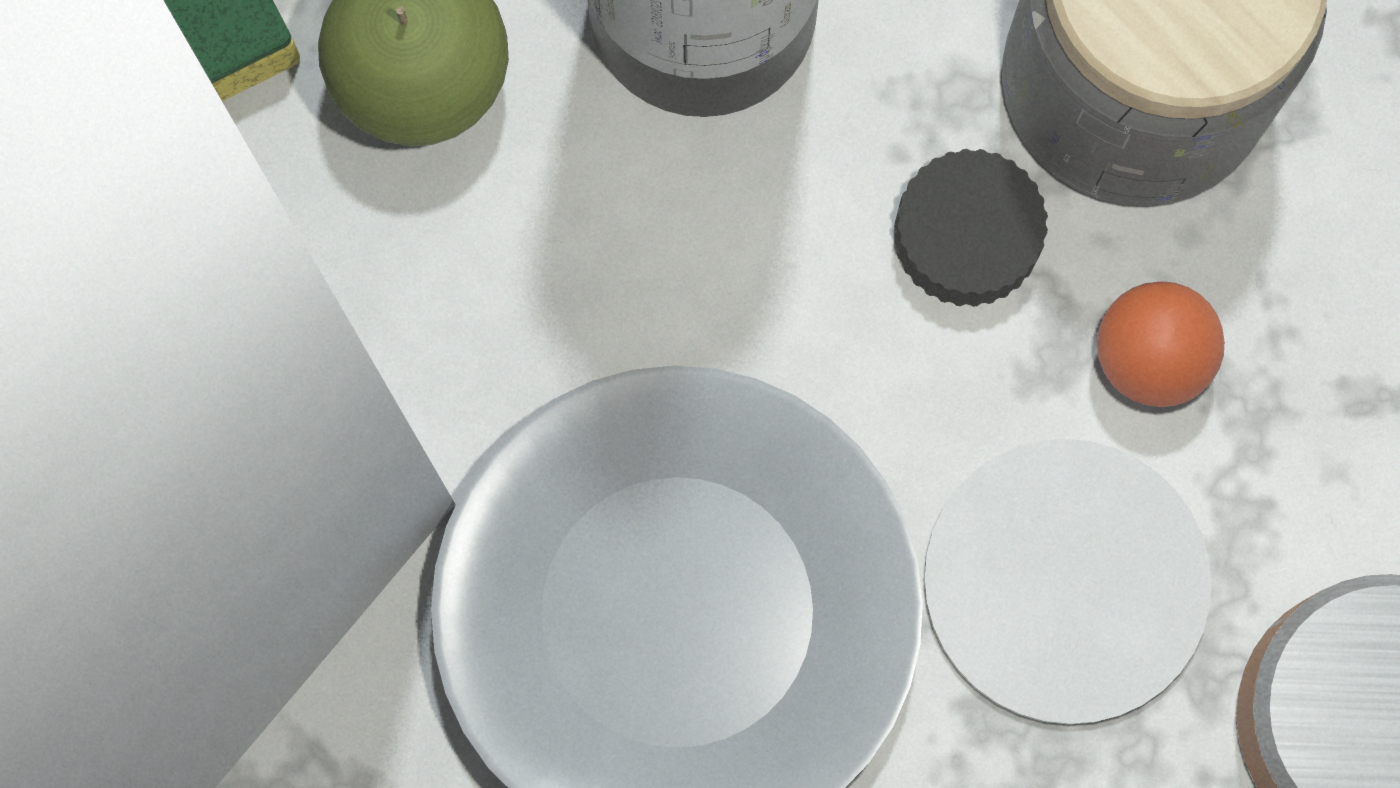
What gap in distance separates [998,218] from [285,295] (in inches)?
14.05

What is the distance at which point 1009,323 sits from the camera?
853 millimetres

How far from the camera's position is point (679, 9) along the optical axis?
2.519ft

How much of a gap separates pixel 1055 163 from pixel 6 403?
0.470 metres

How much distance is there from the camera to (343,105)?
32.74 inches

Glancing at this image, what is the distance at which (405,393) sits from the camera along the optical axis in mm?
849

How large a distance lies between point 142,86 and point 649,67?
437 mm

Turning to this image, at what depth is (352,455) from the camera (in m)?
0.679

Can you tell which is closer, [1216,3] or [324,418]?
[324,418]

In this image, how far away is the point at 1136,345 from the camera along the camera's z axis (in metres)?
0.814

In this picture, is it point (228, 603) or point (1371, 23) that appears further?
point (1371, 23)

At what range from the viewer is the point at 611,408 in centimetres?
83.2

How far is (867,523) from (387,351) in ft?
0.543

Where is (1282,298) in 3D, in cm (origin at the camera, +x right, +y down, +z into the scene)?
(19.0, -3.1, 85.5)

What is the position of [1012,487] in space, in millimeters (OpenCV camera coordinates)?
(100, 30, 838)

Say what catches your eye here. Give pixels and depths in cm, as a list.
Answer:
- plate (676,592): 83.1 cm
- coaster (1067,581): 83.2 cm

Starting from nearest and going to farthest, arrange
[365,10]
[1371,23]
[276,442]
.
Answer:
[276,442], [365,10], [1371,23]

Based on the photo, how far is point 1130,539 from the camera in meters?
0.835
